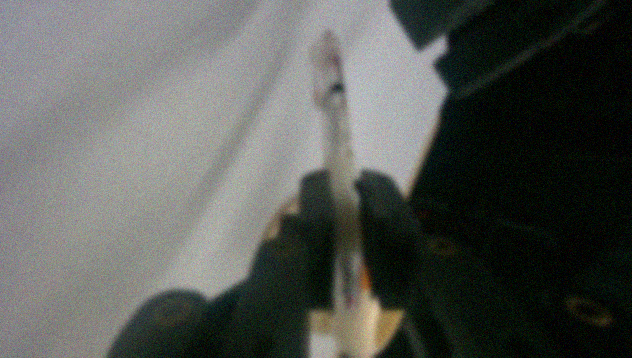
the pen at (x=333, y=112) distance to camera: 12 cm
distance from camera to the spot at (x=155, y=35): 15 cm
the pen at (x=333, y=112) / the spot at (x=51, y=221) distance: 12 cm
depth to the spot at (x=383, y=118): 37 cm
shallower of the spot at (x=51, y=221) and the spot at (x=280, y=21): the spot at (x=51, y=221)
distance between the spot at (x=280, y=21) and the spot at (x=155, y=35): 9 cm
